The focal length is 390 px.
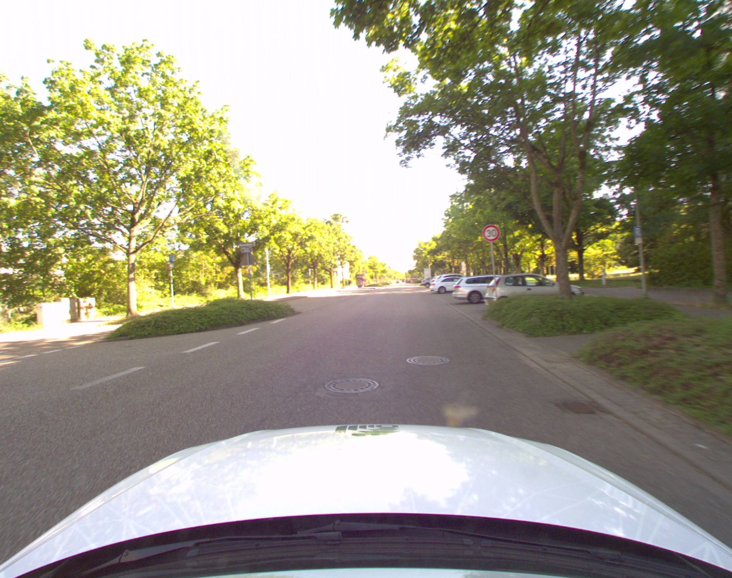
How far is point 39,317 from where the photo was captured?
51.6ft

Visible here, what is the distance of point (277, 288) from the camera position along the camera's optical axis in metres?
44.9

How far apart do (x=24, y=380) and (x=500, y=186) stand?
1468 centimetres

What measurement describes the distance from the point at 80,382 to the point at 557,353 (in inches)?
331

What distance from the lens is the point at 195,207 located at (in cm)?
2107

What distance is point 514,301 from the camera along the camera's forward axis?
1132 centimetres

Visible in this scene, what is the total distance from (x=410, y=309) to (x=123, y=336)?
1198cm

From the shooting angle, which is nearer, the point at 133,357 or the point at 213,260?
the point at 133,357

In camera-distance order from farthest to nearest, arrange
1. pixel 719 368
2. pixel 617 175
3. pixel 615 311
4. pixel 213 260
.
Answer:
pixel 213 260
pixel 617 175
pixel 615 311
pixel 719 368

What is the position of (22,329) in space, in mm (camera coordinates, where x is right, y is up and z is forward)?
(-13786, -1589, 15377)

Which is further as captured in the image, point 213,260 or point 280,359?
point 213,260

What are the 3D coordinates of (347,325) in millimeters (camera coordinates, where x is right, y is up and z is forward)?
(-637, -1194, 12990)

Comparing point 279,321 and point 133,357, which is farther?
point 279,321

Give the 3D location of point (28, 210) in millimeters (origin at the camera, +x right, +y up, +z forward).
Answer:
(-12734, 2944, 14324)

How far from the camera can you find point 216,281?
34.0m

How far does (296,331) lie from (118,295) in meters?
13.8

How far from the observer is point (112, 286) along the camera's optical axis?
20.5m

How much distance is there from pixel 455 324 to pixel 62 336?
44.6ft

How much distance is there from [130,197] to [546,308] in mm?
19438

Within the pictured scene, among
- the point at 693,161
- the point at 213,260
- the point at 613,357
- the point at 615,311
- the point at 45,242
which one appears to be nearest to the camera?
the point at 613,357

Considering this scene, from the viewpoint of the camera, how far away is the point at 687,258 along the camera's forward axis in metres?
17.7

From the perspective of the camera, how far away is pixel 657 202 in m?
18.3

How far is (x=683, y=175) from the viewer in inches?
410
